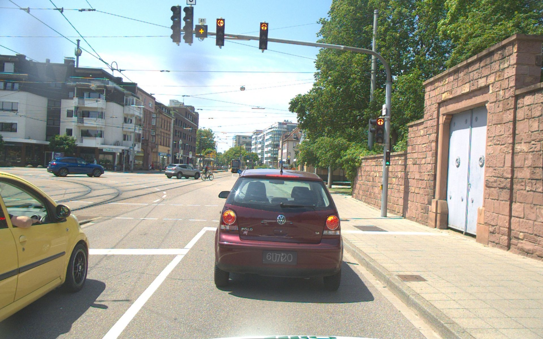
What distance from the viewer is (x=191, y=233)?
1005cm

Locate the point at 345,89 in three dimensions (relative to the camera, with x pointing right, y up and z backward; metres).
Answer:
(3.78, 4.00, -24.84)

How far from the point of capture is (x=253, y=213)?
5381mm

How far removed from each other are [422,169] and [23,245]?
37.4 feet

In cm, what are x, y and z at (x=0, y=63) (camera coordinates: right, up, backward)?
(-4034, 1450, -6696)

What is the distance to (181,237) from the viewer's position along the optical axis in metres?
9.43

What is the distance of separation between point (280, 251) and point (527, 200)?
17.0 ft

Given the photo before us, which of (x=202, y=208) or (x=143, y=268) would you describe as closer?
(x=143, y=268)

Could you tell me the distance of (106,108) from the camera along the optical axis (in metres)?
70.3

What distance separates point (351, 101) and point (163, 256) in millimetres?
23229

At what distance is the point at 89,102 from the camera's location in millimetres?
68499

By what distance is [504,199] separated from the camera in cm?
881

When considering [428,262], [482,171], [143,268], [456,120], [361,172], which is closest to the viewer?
[143,268]

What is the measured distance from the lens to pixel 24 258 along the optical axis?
13.3ft

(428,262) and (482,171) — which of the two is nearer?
(428,262)

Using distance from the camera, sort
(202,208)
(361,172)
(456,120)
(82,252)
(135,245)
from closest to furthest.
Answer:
(82,252) < (135,245) < (456,120) < (202,208) < (361,172)

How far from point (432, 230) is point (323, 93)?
16463 millimetres

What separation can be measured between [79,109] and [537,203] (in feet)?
236

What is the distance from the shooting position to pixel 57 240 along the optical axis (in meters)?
4.73

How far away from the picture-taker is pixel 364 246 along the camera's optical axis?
8.67 metres

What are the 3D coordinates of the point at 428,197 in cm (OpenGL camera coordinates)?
(428, -83, -1280)

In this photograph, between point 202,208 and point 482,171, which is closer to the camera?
point 482,171

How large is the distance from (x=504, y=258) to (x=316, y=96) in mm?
20057
